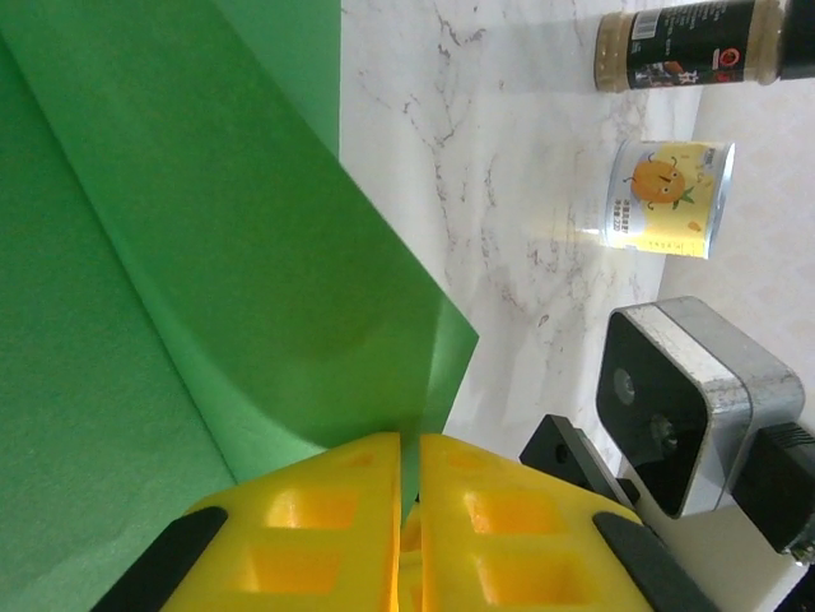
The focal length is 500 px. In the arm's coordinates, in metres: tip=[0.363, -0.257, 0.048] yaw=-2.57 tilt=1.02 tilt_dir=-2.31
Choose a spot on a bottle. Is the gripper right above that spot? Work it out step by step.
Bottle: pixel (707, 45)
Going straight down, the gripper lands at: (278, 407)
Offset right in the image: about 0.215 m
Offset up in the image: about 0.103 m
Image right, in the arm's axes = (cos(yaw), sin(yaw)) = (cos(-2.57), sin(-2.57)) = (-0.841, -0.541)
Image up, in the arm's axes = (-sin(yaw), cos(yaw)) = (0.541, -0.841)
Move = offset right * image right + offset up * image up = 0.215 * (-0.841, -0.541) + 0.103 * (0.541, -0.841) = (-0.125, -0.203) m
Goal = tip + move = (0.363, -0.257) + (-0.125, -0.203) = (0.238, -0.460) m
Length of the move = sqrt((-0.125)^2 + (-0.203)^2) = 0.238 m
Lined up (within 0.02 m)? 0.238 >= 0.02, so no
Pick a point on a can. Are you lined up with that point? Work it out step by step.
Can: pixel (666, 198)
Going straight down, the gripper lands at: (278, 407)
Offset right in the image: about 0.278 m
Offset up in the image: about 0.029 m
Image right, in the arm's axes = (cos(yaw), sin(yaw)) = (cos(-2.57), sin(-2.57)) = (-0.841, -0.541)
Image up, in the arm's axes = (-sin(yaw), cos(yaw)) = (0.541, -0.841)
Move = offset right * image right + offset up * image up = 0.278 * (-0.841, -0.541) + 0.029 * (0.541, -0.841) = (-0.218, -0.175) m
Goal = tip + move = (0.363, -0.257) + (-0.218, -0.175) = (0.145, -0.432) m
Length of the move = sqrt((-0.218)^2 + (-0.175)^2) = 0.280 m
Lined up (within 0.02 m)? 0.280 >= 0.02, so no
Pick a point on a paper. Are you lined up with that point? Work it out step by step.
Paper: pixel (191, 255)
Going straight down, the gripper lands at: (278, 407)
Offset right in the image: about -0.026 m
Offset up in the image: about 0.041 m
Image right, in the arm's axes = (cos(yaw), sin(yaw)) = (cos(-2.57), sin(-2.57)) = (-0.841, -0.541)
Image up, in the arm's axes = (-sin(yaw), cos(yaw)) = (0.541, -0.841)
Move = offset right * image right + offset up * image up = -0.026 * (-0.841, -0.541) + 0.041 * (0.541, -0.841) = (0.044, -0.020) m
Goal = tip + move = (0.363, -0.257) + (0.044, -0.020) = (0.407, -0.277) m
Length of the move = sqrt(0.044^2 + (-0.020)^2) = 0.048 m
Lined up (within 0.02 m)? 0.048 >= 0.02, so no
